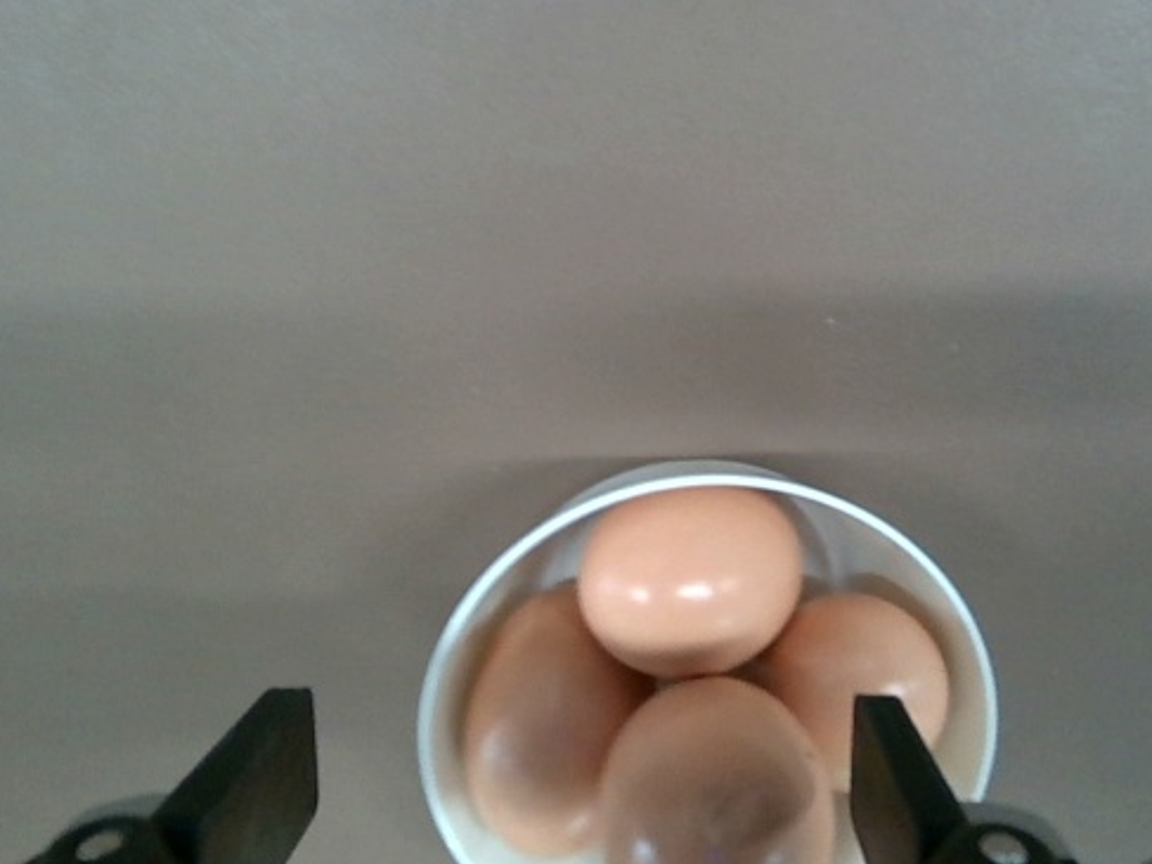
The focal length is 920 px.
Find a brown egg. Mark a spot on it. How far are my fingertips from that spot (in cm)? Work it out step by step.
Where the fingertips would meet: pixel (591, 713), depth ≈ 16.4 cm
Brown egg: pixel (717, 791), depth ≈ 16.1 cm
Forward = object depth − fingertip depth = 16.1 − 16.4 = -0.3 cm
Right of the fingertips ≈ 2.3 cm
Down from the fingertips ≈ 1.3 cm
Total distance = √(forward² + right² + down²) = √((-0.3)² + 2.3² + 1.3²) = 2.7 cm
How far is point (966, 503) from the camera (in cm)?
22.6
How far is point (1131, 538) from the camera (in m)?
0.230
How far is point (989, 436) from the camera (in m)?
0.223
